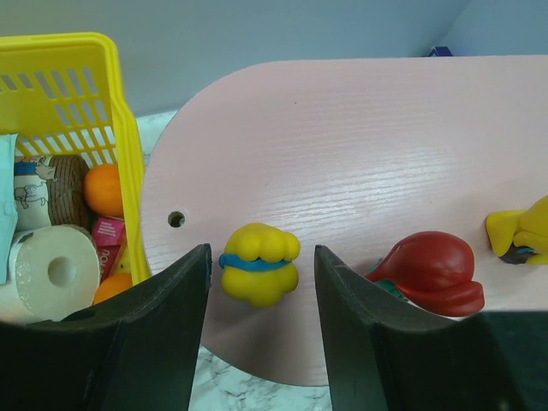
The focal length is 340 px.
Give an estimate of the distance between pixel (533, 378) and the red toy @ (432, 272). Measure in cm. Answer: ~10.6 cm.
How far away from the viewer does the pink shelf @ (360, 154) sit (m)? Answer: ~0.191 m.
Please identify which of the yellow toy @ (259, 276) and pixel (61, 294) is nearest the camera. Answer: The yellow toy @ (259, 276).
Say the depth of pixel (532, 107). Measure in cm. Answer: ~22.4 cm.
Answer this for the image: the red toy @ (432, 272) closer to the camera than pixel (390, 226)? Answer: Yes.
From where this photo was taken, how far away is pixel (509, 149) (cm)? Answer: ~20.9 cm.
